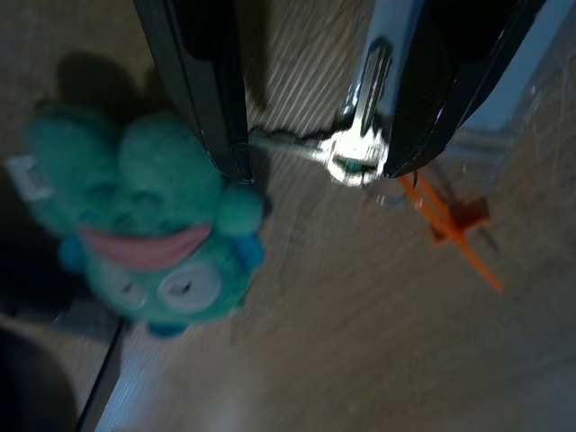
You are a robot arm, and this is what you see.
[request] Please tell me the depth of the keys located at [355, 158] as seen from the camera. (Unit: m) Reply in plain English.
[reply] The distance between the lens and the keys located at [355, 158] is 0.133 m.
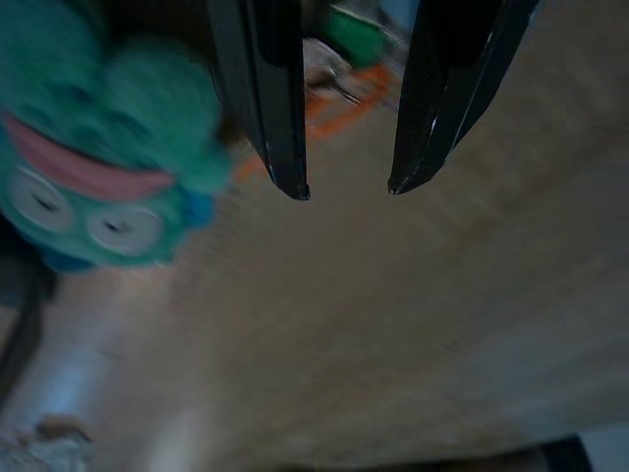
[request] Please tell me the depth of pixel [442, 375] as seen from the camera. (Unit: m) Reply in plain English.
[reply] The distance between the lens and pixel [442, 375] is 0.313 m.
